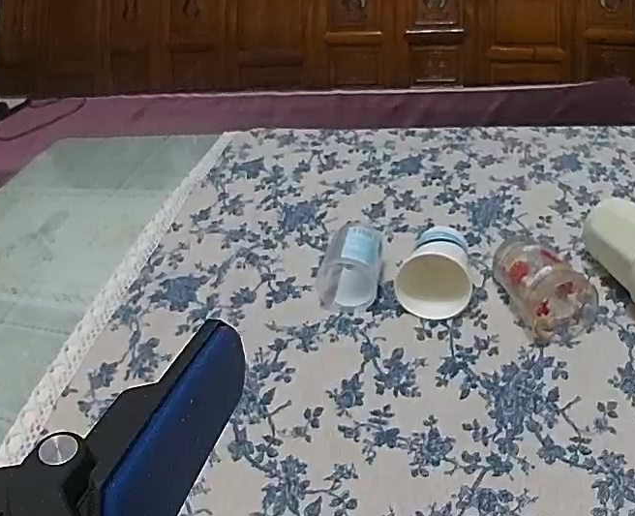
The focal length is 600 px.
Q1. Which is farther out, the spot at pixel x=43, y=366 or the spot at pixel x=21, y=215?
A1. spot at pixel x=21, y=215

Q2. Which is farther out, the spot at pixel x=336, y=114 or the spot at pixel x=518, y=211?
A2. spot at pixel x=336, y=114

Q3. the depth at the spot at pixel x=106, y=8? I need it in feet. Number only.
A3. 5.5

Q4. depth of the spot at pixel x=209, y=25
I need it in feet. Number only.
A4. 5.3

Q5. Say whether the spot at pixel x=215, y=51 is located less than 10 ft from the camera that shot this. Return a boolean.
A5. true

